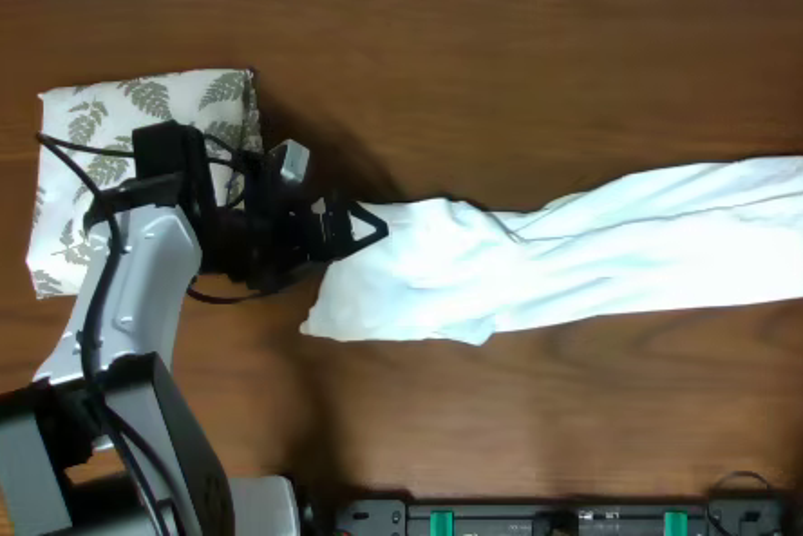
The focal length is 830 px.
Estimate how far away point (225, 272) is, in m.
0.735
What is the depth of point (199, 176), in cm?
71.2
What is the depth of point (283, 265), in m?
0.755
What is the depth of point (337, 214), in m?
0.748
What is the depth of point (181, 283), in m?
0.580
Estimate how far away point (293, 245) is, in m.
0.747
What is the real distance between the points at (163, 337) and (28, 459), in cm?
10.9
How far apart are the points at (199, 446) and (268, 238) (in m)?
0.288
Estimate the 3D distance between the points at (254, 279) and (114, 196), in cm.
19.5
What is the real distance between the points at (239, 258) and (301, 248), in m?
0.053
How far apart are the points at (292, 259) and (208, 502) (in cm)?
31.0
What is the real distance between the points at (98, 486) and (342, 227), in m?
0.332
